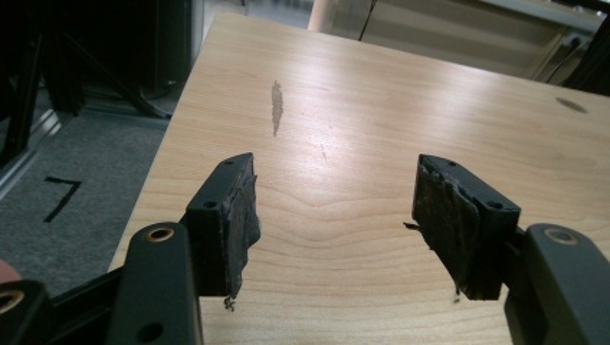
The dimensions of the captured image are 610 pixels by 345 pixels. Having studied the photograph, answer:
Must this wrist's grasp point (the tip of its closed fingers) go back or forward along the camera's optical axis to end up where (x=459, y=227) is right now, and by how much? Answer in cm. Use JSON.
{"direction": "back", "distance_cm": 2.9}

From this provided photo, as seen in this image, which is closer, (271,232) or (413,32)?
(271,232)

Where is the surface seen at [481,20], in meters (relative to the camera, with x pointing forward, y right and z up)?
(1.375, 0.781, 0.675)

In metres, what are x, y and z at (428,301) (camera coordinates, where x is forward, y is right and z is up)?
(0.148, 0.058, -0.061)

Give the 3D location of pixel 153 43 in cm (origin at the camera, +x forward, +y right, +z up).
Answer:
(112.4, -55.1, 46.8)

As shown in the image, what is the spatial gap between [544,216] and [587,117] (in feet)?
1.158

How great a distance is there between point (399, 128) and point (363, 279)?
0.167 m

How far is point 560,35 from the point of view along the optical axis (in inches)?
55.15

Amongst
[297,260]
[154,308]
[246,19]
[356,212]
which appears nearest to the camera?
[154,308]

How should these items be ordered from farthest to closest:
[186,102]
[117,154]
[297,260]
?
1. [117,154]
2. [186,102]
3. [297,260]

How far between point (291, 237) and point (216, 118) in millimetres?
110

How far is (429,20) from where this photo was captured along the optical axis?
54.52 inches

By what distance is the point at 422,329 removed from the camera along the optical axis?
0.446 feet

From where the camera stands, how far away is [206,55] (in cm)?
29.6

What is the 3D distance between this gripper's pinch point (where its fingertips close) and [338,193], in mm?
82

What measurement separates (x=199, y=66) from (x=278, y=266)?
208 millimetres

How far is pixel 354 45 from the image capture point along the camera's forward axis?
44.0cm

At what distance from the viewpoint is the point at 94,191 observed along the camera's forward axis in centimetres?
94.0

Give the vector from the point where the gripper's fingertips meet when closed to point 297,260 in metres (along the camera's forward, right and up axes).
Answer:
(0.036, -0.014, -0.040)

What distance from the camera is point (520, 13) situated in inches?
53.32

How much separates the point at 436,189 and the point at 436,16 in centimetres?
155.4

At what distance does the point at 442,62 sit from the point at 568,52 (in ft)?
4.673

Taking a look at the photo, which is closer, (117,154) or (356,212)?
(356,212)

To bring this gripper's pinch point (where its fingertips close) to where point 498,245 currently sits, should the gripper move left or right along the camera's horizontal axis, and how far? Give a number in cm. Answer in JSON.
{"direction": "right", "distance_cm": 3.6}

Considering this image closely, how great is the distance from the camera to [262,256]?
0.145 m

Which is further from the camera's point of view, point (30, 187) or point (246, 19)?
point (30, 187)

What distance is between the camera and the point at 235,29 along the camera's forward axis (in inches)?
14.58
